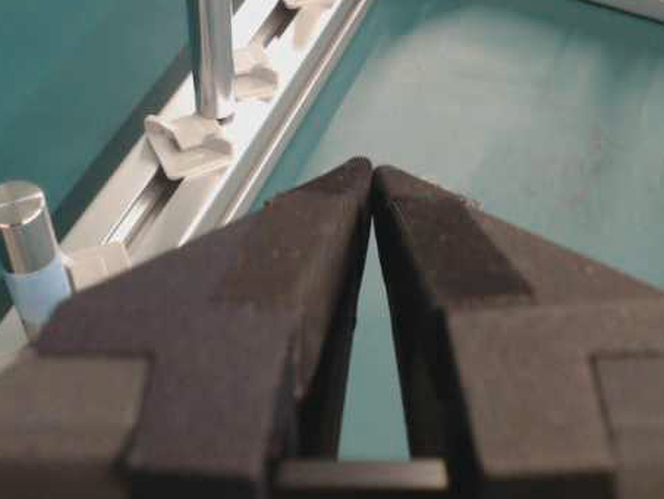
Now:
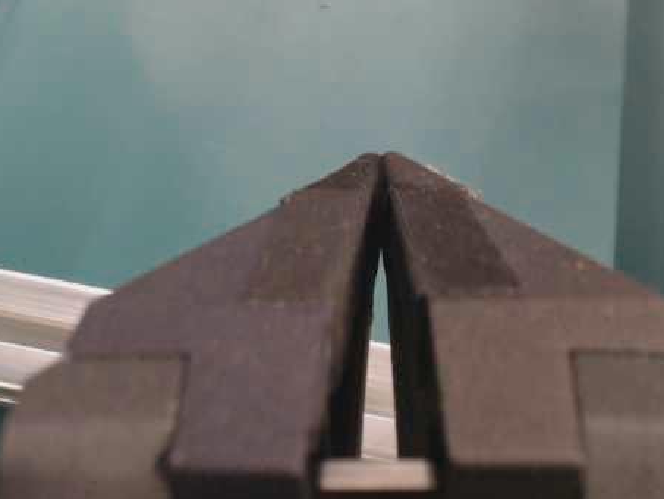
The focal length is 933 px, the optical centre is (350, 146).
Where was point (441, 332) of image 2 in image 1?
on the gripper
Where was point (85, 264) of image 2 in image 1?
out of view
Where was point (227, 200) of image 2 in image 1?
out of view
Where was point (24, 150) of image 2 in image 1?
out of view
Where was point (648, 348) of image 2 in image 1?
on the gripper
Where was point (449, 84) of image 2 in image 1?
out of view
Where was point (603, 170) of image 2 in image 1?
out of view
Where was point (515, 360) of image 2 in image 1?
on the gripper
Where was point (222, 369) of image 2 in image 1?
on the gripper
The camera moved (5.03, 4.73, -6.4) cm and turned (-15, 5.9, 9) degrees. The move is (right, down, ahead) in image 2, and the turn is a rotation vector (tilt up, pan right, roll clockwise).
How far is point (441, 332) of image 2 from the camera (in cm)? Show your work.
In image 1: it moves with the camera, so can't triangulate
Depth ≈ 7.4 cm
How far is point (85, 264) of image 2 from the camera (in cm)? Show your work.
In image 1: out of view, so can't triangulate
Depth ≈ 27.5 cm
